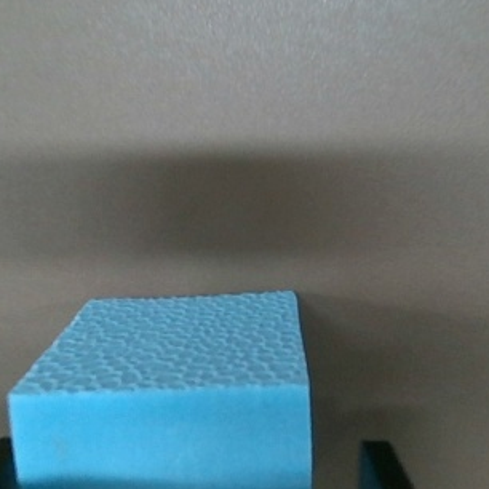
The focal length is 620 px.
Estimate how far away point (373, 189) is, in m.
0.155
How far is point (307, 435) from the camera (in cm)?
11.4
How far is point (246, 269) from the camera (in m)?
0.162
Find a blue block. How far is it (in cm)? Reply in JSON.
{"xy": [160, 424], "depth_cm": 11.5}
